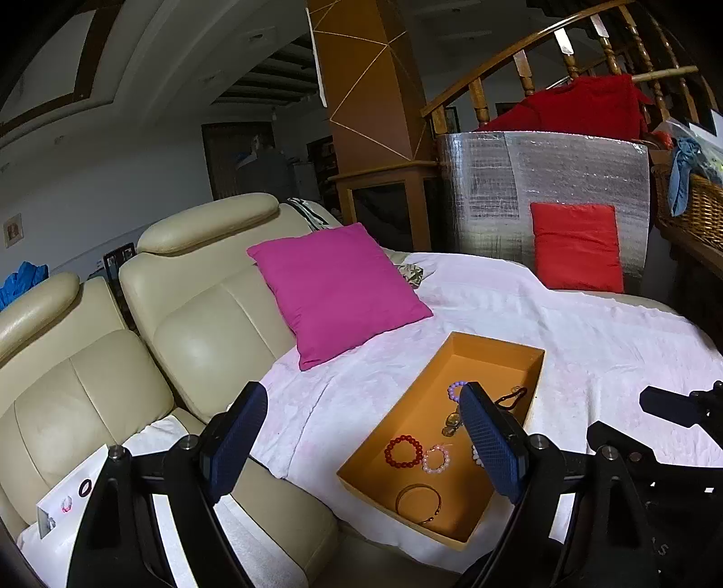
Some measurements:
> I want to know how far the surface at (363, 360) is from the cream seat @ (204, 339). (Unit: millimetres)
395
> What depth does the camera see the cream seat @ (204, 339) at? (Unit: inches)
23.7
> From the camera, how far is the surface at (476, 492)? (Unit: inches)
11.8
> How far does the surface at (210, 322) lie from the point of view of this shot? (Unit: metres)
0.624
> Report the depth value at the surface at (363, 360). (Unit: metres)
0.644
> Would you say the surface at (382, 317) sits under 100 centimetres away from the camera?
yes
